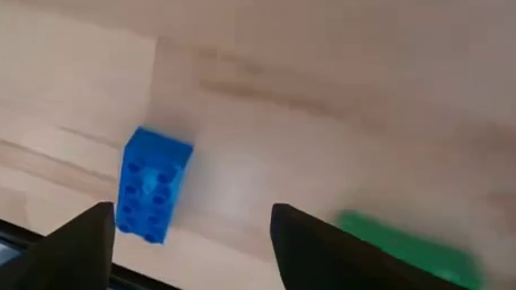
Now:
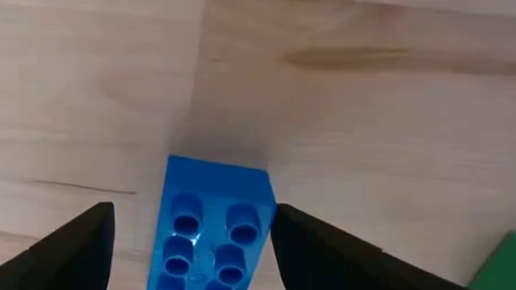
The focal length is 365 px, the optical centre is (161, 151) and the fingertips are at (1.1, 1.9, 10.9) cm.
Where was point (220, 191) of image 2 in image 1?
[154, 152]
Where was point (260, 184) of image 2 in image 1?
[181, 152]
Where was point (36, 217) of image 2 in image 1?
[63, 149]
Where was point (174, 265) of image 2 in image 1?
[128, 189]
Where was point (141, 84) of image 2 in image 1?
[121, 87]
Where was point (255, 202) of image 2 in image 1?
[175, 164]
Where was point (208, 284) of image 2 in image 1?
[147, 203]
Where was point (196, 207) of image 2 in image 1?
[138, 158]
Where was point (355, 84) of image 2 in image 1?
[240, 105]
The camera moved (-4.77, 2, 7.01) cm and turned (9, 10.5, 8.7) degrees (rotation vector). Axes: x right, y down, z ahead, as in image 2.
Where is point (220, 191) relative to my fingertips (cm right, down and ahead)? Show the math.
Same point in image 1: (154, 152)
Lens distortion: small
With the camera's turn undone = (154, 152) rotated by (-9, -10.5, -8.7) degrees = (90, 217)
Shift in x = 90 - 220 = -130 px
Pixels from centre = 90 - 161 = -71 px
Depth = (focal length × move right - pixels from centre × move ahead) / shift = (365 × (-4.77) - (-71) × 7.01) / (-130) = (-1741.05 - (-497.71)) / (-130) = -1243.34 / (-130) = 9.6 cm
Right of the camera = (x - centre x) × depth / focal length = (220 - 161) × 9.6 / 365 = 1.6 cm
Down from the camera = (y - centre y) × depth / focal length = (191 - 151) × 9.6 / 365 = 1.1 cm
From the fingertips = (right, down, depth) - fingertips = (1.6, 1.1, 9.6) - (1.1, 1.9, 10.9) = (0.5, -0.8, -1.3) cm
Would closing now pinch that exact spot? maybe
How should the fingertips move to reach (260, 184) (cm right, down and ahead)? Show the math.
Same point in image 1: (181, 152)
Lens distortion: small
With the camera's turn undone = (181, 152) rotated by (-9, -10.5, -8.7) degrees = (118, 212)
Shift in x = 118 - 260 = -142 px
Pixels from centre = 118 - 161 = -43 px
Depth = (focal length × move right - pixels from centre × move ahead) / shift = (365 × (-4.77) - (-43) × 7.01) / (-142) = (-1741.05 - (-301.43)) / (-142) = -1439.62 / (-142) = 10.1 cm
Right of the camera = (x - centre x) × depth / focal length = (260 - 161) × 10.1 / 365 = 2.7 cm
Down from the camera = (y - centre y) × depth / focal length = (184 - 151) × 10.1 / 365 = 0.9 cm
From the fingertips = (right, down, depth) - fingertips = (2.7, 0.9, 10.1) - (1.1, 1.9, 10.9) = (1.6, -1.0, -0.8) cm
Would closing now pinch that exact spot? maybe
